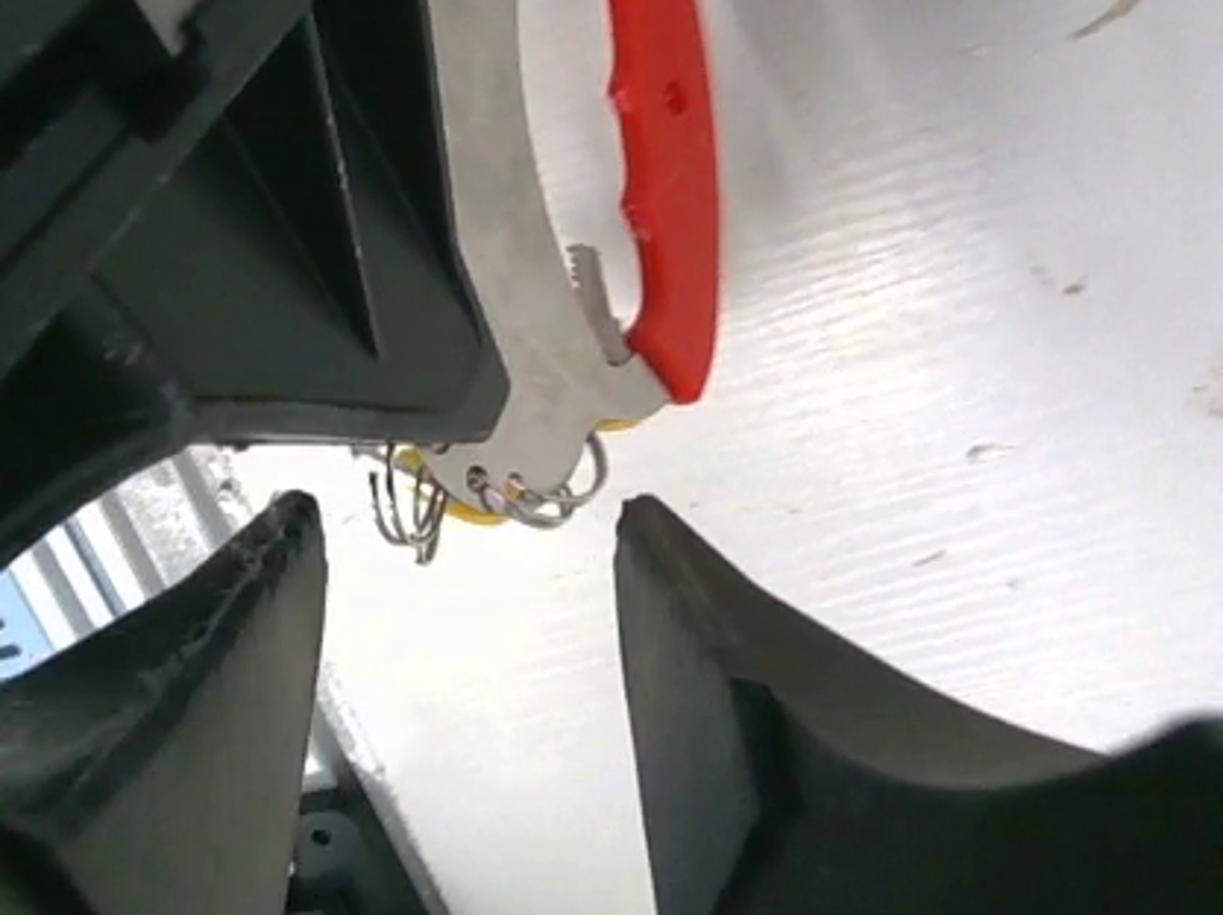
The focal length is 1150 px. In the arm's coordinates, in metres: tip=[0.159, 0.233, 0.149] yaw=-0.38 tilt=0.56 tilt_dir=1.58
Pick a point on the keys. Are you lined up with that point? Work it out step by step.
Keys: at (517, 494)
Spot straight below the gripper: (539, 389)
Gap right in the picture: about 0.000 m
Gap up in the picture: about -0.013 m
Picture right, in the arm's axes = (cos(yaw), sin(yaw)) = (cos(-0.38), sin(-0.38)) = (0.929, -0.371)
Picture up, in the arm's axes = (-sin(yaw), cos(yaw)) = (0.371, 0.929)
Move = gap right * picture right + gap up * picture up = 0.000 * (0.929, -0.371) + (-0.013) * (0.371, 0.929) = (-0.005, -0.012) m
New position = tip + move = (0.159, 0.233) + (-0.005, -0.012) = (0.154, 0.221) m
Distance to move = sqrt((-0.005)^2 + (-0.012)^2) = 0.013 m
Lined up (within 0.02 m)? 0.013 < 0.02, so yes
